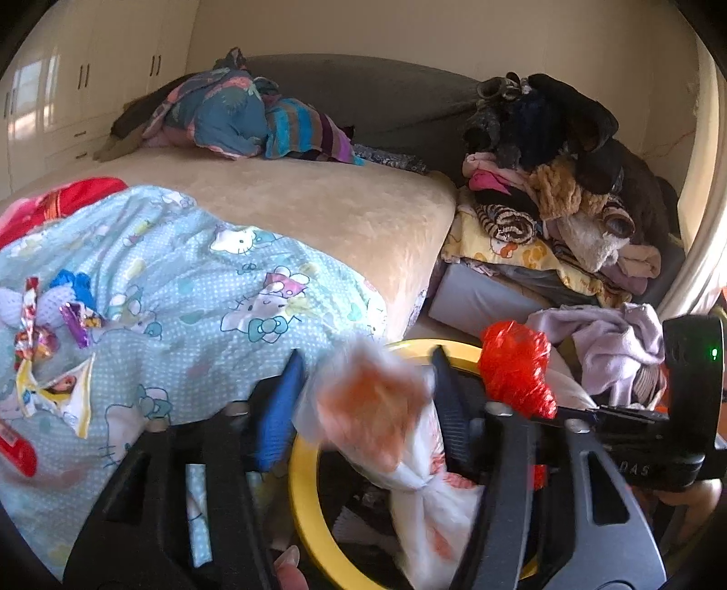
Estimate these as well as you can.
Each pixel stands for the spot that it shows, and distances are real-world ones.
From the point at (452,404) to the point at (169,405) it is 0.206 metres.
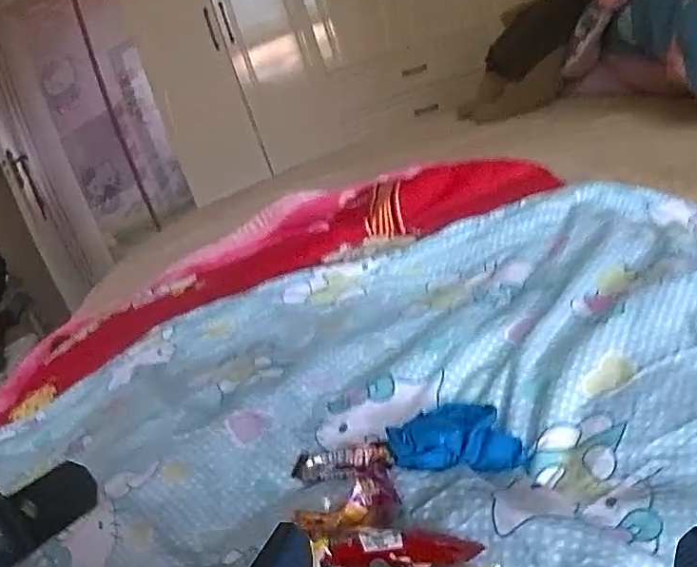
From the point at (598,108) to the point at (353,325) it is 1.063 metres.
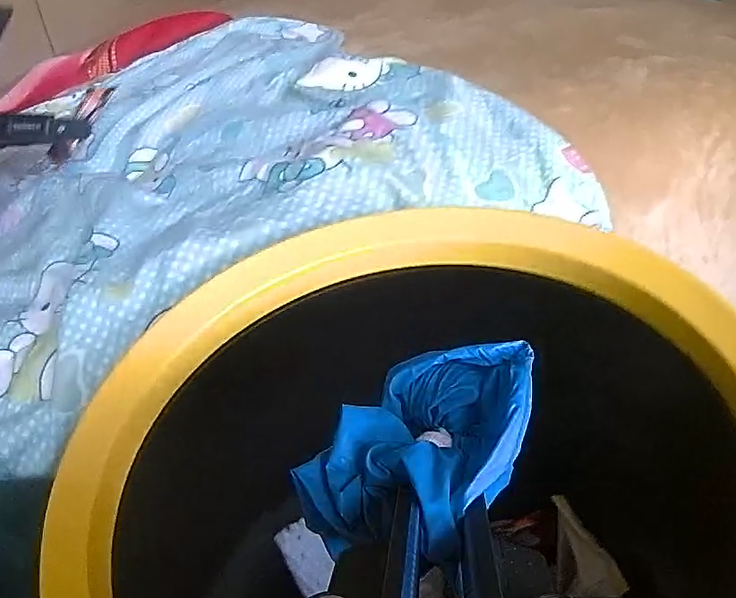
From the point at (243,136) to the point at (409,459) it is 0.349 metres.
